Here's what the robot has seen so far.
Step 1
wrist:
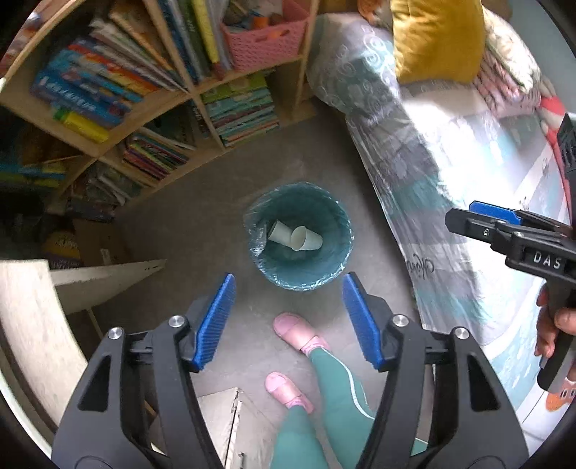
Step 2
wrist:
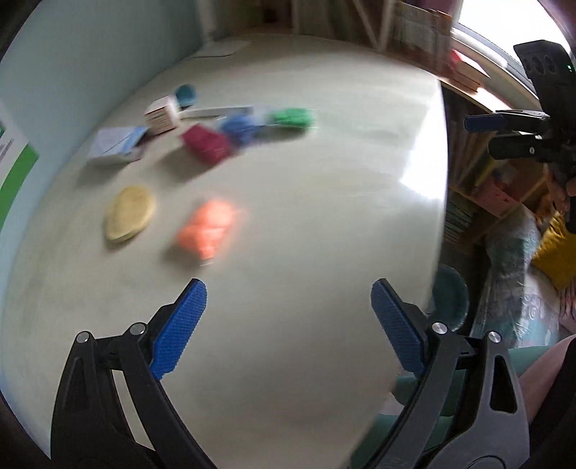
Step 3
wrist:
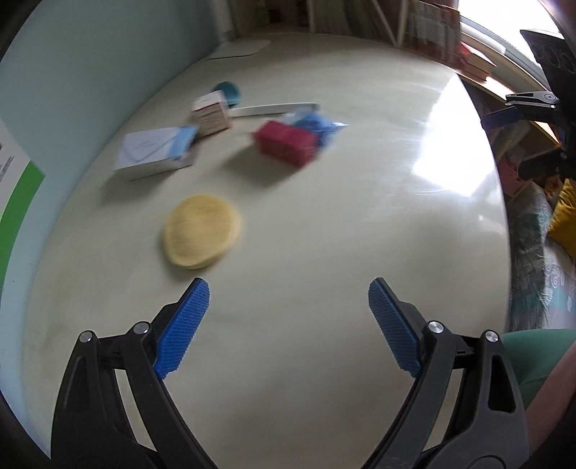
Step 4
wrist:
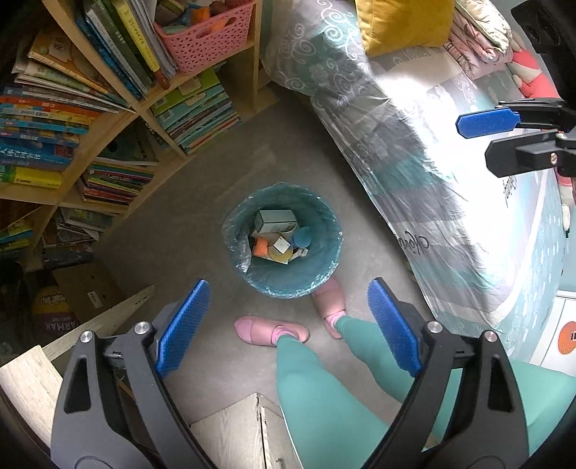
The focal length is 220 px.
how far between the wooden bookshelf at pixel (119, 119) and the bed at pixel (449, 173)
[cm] ~67.1 cm
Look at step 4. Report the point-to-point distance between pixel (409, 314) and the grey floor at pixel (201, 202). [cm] ~71.7 cm
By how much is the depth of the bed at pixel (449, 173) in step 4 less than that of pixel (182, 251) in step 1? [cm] 38.2 cm
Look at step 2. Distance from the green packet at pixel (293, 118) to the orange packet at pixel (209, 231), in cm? ~16.7 cm
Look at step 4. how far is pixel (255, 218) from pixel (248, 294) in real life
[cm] ~26.9 cm
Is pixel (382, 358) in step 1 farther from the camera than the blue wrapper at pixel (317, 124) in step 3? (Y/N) N
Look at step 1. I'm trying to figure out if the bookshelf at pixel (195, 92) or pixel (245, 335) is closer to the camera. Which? The bookshelf at pixel (195, 92)
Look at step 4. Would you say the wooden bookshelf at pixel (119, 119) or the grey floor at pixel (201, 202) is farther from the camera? The grey floor
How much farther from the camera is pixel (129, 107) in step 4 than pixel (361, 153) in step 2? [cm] 5.6 cm
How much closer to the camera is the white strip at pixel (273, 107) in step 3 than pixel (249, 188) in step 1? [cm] 50.1 cm
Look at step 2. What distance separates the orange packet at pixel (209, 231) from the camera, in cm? ~18.0 cm
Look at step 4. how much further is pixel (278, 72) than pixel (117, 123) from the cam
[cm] ~20.6 cm
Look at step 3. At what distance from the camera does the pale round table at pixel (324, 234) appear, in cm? ~19.0 cm
